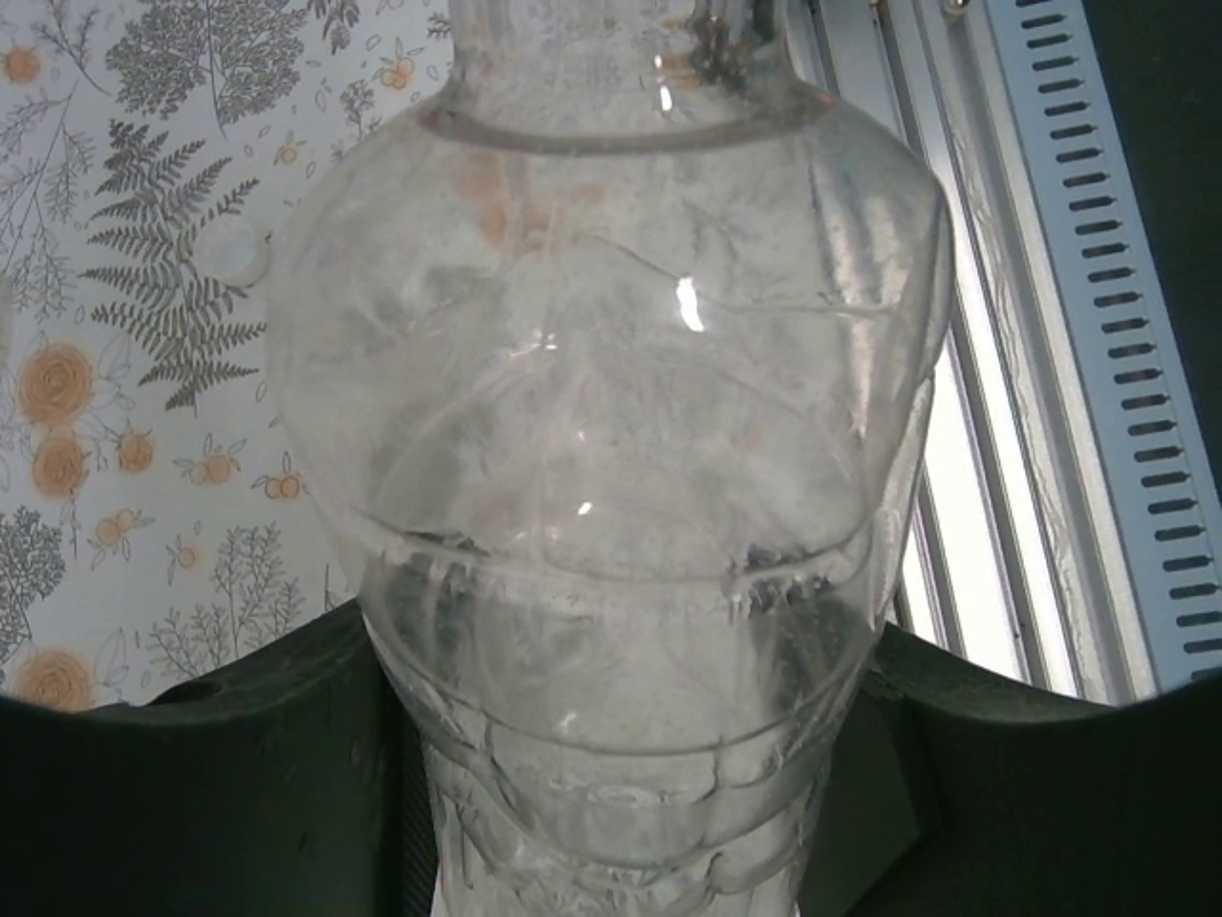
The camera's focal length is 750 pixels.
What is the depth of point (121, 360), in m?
0.359
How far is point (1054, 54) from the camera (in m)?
0.329
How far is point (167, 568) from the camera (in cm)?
34.3
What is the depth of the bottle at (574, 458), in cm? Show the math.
Actual size ~ 27.2 cm
Edge pixels: (302, 458), (917, 458)
Size in the image = 917 - 302 = 615 px
Depth = focal length * actual size / size in the image = 750 * 27.2 / 615 = 33.2 cm
